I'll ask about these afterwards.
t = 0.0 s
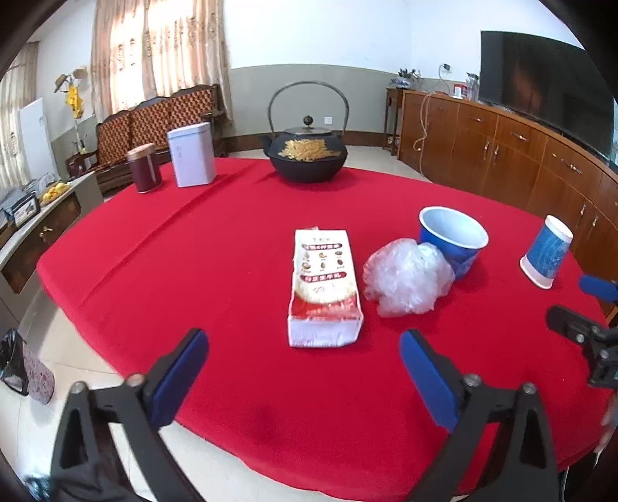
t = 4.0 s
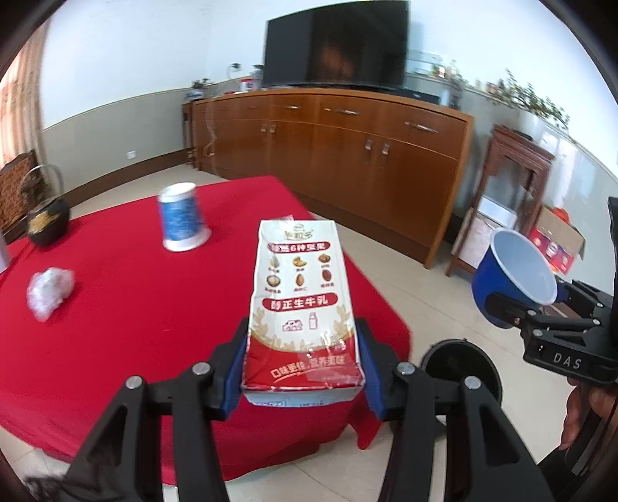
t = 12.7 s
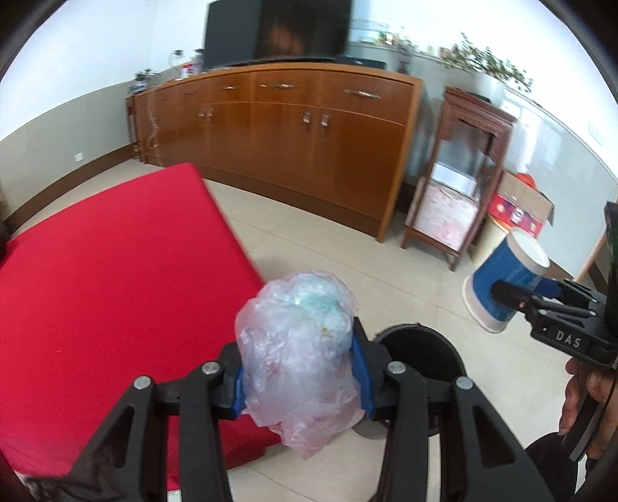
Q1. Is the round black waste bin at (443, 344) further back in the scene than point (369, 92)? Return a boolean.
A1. False

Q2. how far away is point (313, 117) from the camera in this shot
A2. About 89.2 cm.

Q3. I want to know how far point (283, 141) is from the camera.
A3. About 103.6 cm.

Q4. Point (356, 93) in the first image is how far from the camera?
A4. About 201.6 cm.

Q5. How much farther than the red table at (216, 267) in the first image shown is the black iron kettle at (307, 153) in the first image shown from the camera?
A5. About 11.4 cm.

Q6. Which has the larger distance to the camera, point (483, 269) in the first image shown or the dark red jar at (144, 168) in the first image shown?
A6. The dark red jar at (144, 168) in the first image shown.

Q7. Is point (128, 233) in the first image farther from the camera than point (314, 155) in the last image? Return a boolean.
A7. False

